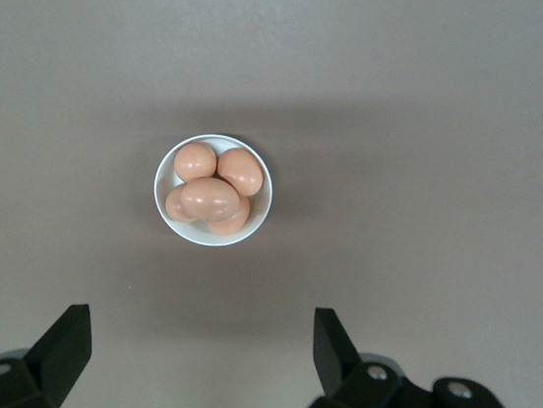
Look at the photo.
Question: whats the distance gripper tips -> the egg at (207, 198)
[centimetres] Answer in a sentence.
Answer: I estimate 19.6 centimetres.

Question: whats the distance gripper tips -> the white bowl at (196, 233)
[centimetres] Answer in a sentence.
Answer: I estimate 24.3 centimetres.

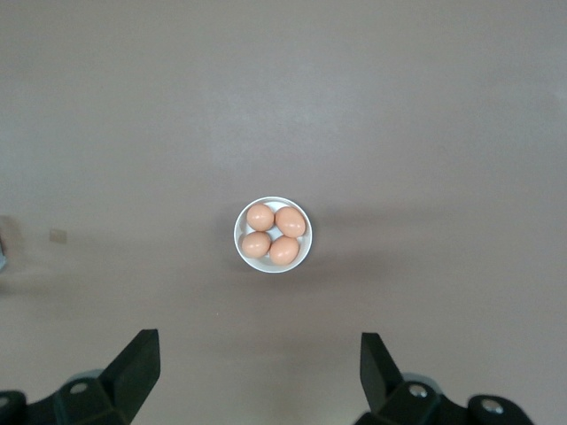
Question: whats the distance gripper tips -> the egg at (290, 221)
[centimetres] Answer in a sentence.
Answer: I estimate 35.8 centimetres.

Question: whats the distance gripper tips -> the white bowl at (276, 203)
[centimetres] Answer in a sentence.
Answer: I estimate 39.5 centimetres.

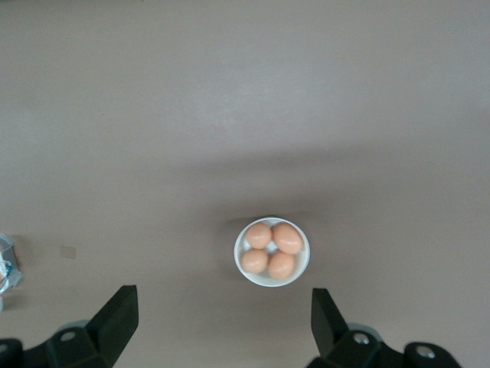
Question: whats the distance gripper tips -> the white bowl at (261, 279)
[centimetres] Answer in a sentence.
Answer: I estimate 34.5 centimetres.

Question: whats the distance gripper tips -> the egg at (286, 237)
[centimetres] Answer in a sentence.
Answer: I estimate 32.0 centimetres.

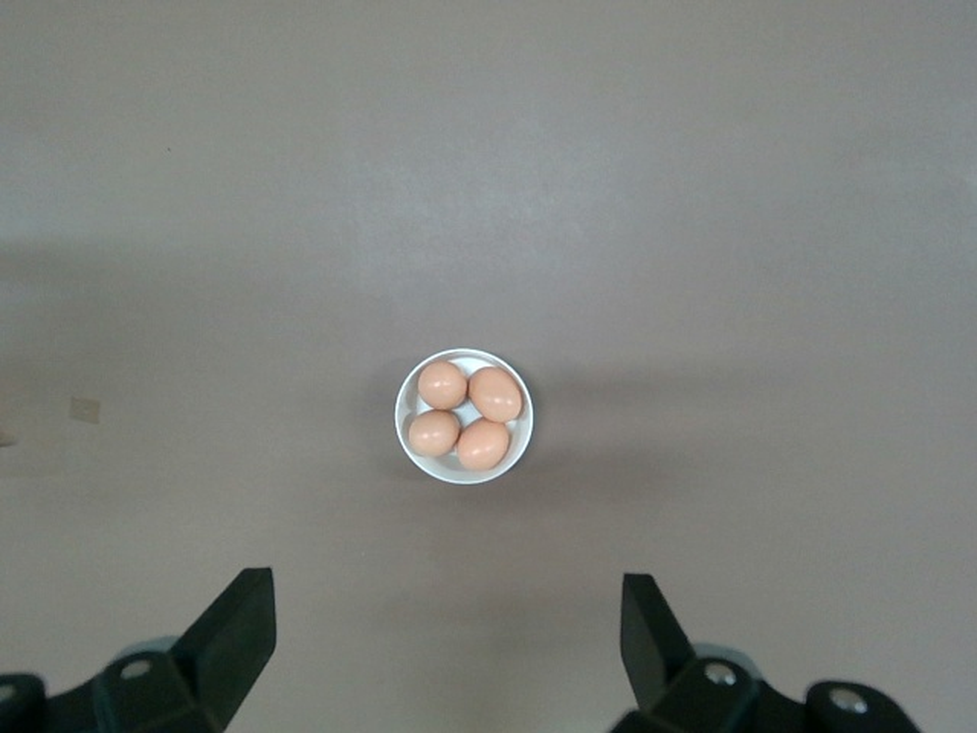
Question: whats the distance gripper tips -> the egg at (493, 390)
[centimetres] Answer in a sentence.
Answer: I estimate 34.6 centimetres.

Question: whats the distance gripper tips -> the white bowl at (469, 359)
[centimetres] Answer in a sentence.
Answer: I estimate 38.1 centimetres.

